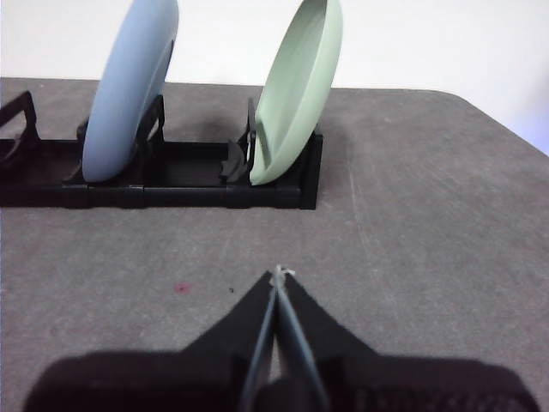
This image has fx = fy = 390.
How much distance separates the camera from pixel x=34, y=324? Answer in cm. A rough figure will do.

Looks like 26 centimetres.

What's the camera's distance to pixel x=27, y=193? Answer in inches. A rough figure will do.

14 inches or so.

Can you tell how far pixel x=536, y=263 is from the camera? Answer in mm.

The camera is 339 millimetres from pixel x=536, y=263.

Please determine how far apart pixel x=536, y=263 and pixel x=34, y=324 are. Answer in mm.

About 395 millimetres, straight-line.

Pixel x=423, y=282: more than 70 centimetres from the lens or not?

no

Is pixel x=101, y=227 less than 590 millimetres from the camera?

yes

